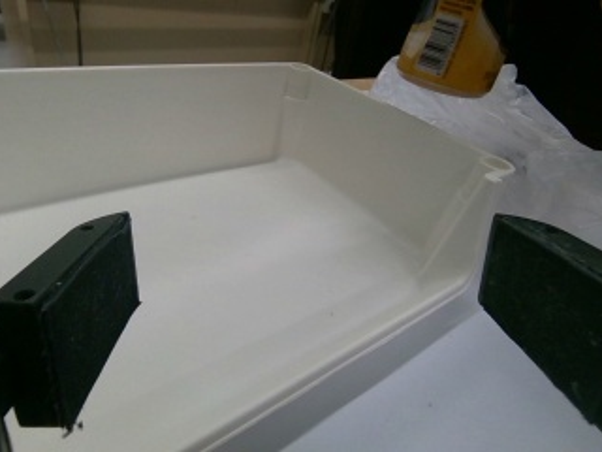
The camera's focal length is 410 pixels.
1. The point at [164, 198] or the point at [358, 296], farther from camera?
the point at [164, 198]
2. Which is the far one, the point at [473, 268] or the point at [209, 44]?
the point at [209, 44]
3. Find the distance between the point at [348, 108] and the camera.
about 12.2 inches
